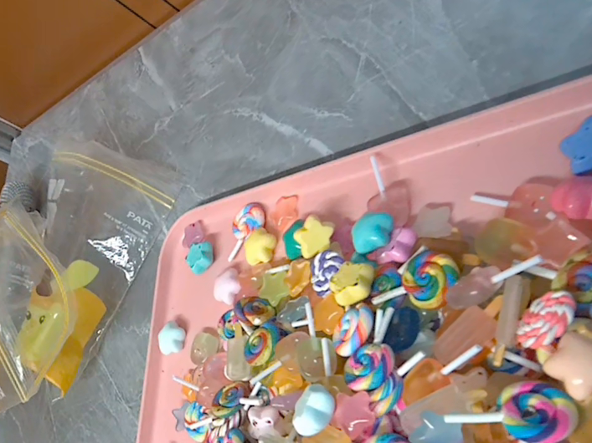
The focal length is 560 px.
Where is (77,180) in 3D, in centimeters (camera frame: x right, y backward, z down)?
(-20.3, -50.4, -3.8)

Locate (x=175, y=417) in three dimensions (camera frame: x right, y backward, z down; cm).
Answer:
(-8.6, -38.5, 13.1)

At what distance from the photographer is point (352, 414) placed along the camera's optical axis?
26.9 cm

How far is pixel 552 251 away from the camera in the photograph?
10.93 inches

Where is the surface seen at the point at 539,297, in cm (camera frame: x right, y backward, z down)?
(10.0, -27.6, 3.3)

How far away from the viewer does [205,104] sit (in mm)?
496

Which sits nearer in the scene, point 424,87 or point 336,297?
point 336,297

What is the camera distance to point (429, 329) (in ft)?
0.97

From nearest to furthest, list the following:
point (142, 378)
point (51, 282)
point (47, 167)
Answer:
1. point (142, 378)
2. point (51, 282)
3. point (47, 167)

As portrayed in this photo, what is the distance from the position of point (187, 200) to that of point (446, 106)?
21.0 centimetres

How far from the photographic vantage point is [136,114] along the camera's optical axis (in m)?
0.57

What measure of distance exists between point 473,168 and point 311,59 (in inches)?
6.07

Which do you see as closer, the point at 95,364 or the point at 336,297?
the point at 336,297

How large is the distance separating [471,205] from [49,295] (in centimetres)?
33.5

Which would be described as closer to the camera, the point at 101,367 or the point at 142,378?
the point at 142,378

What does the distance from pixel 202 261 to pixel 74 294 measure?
0.13 meters

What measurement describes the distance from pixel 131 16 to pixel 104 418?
1.303ft

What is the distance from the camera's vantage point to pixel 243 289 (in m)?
0.38

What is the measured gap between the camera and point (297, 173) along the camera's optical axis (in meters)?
0.38

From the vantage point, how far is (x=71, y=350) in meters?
0.46

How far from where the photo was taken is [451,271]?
29.1cm

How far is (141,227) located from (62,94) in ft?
1.15

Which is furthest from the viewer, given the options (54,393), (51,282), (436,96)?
(54,393)
